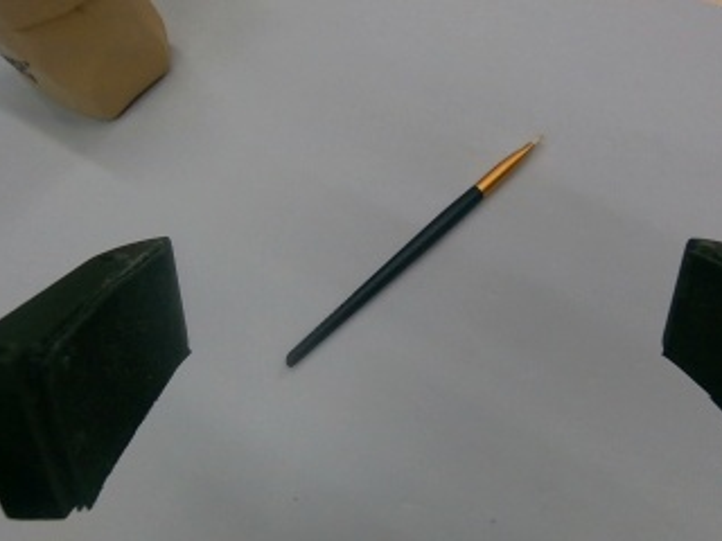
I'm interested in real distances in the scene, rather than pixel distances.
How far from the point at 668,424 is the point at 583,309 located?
5.0cm

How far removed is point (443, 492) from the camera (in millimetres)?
172

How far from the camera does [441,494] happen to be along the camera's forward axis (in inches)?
6.75

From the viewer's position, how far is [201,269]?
0.218 meters

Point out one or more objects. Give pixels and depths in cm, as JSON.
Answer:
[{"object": "thin brush", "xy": [411, 249], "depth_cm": 20.5}]

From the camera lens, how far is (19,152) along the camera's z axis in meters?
0.259

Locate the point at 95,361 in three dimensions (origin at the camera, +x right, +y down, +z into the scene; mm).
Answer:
(-35, 12, 68)

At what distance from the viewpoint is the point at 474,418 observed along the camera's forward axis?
179mm

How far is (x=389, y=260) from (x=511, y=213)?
0.186ft

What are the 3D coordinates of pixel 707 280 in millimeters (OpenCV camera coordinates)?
(56, 2, 75)

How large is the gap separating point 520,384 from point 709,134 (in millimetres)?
145

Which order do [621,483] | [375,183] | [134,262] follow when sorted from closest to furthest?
[134,262] < [621,483] < [375,183]

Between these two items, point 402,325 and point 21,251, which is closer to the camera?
point 402,325

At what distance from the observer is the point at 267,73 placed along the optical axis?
0.258 meters

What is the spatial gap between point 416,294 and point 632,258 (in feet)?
0.294

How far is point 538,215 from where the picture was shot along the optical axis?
20.5cm

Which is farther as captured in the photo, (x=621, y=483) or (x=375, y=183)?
(x=375, y=183)

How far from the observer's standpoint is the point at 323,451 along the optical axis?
183 mm
